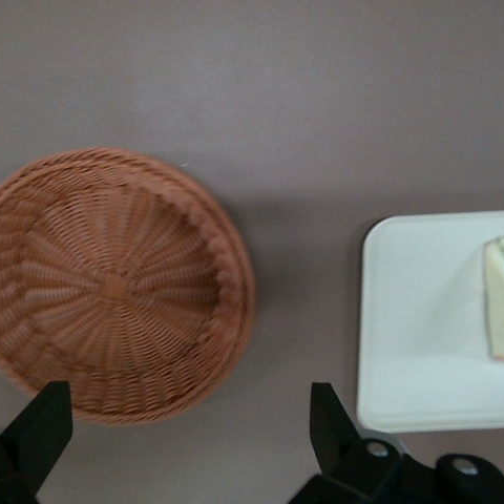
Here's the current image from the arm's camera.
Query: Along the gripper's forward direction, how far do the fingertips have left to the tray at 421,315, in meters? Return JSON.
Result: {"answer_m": 0.291}
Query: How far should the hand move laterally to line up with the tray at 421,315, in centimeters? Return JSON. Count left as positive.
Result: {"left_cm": -23.9}
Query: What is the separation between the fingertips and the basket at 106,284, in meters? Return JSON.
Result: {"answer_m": 0.303}
